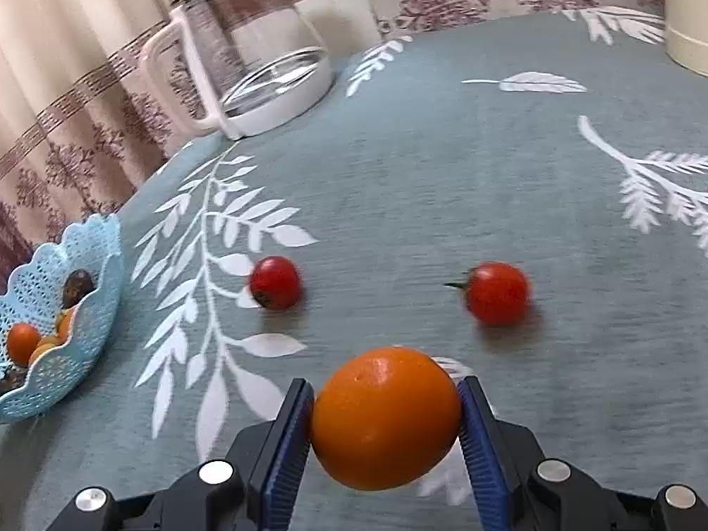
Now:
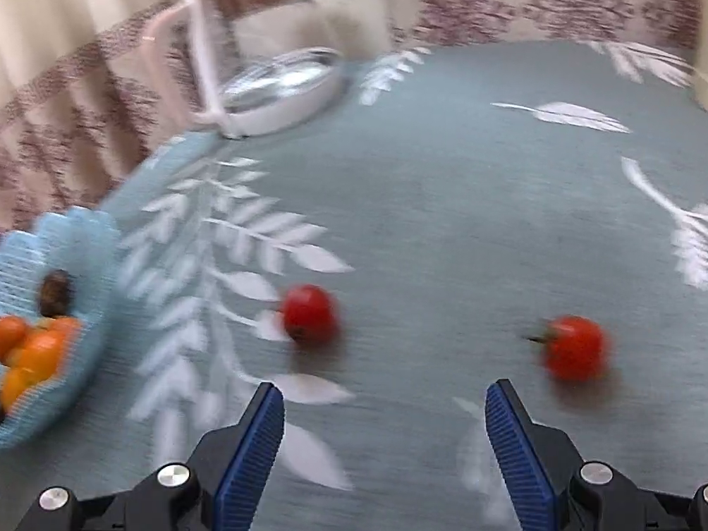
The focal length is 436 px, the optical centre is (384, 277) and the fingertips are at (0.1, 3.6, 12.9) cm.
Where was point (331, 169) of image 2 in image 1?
[311, 157]
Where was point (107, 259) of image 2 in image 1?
[118, 255]
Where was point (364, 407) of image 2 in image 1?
[316, 356]
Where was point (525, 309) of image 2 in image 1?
[464, 263]
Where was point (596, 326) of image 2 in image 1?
[516, 270]
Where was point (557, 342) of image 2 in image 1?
[474, 286]
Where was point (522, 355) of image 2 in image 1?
[456, 305]
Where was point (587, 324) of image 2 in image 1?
[506, 268]
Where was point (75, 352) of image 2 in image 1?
[89, 332]
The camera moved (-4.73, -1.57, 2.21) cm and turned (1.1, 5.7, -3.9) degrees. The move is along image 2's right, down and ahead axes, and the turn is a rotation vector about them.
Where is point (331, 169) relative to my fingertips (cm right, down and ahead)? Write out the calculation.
Match in image 1: (311, 157)
Lens distortion: small
With the camera's turn undone = (311, 157) rotated by (-1.1, -5.7, 3.9) degrees = (274, 157)
Parallax in x = 274 - 331 = -57 px
Pixels from centre = 274 - 384 = -110 px
Depth = (focal length × move right - pixels from centre × move ahead) / parallax = (436 × (-4.73) - (-110) × 2.21) / (-57) = (-2062.28 - (-243.1)) / (-57) = -1819.18 / (-57) = 31.9 cm
Right of the camera ≈ -4.0 cm
Down from the camera ≈ -8.1 cm
Offset = (right, down, depth) - fingertips = (-4.0, -8.1, 31.9) - (0.1, 3.6, 12.9) = (-4.1, -11.7, 19.0) cm
If I closed now, would that point be between the fingertips? no
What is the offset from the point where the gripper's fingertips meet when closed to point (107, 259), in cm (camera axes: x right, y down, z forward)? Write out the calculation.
Match in image 1: (118, 255)
Lens distortion: too large to triangulate
Estimated depth ≈ 24.0 cm
Right of the camera ≈ -17.9 cm
Down from the camera ≈ -1.2 cm
Offset = (right, down, depth) - fingertips = (-17.9, -1.2, 24.0) - (0.1, 3.6, 12.9) = (-18.0, -4.8, 11.1) cm
If I closed now, would that point be between the fingertips? no
